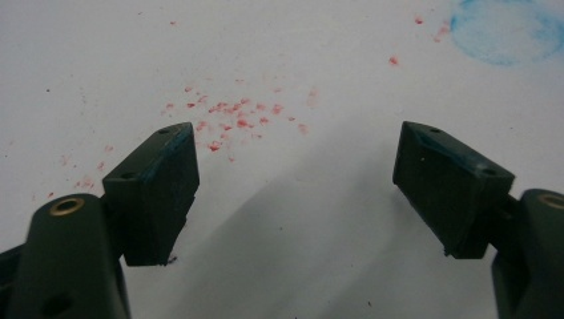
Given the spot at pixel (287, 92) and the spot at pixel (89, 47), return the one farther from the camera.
the spot at pixel (89, 47)
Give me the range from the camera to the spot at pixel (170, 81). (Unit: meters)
0.156 metres
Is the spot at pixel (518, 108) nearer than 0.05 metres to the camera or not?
nope
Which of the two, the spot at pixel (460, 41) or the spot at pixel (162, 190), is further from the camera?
the spot at pixel (460, 41)
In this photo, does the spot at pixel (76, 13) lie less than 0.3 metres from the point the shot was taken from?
yep
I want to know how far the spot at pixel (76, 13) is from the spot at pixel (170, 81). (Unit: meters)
0.122 metres
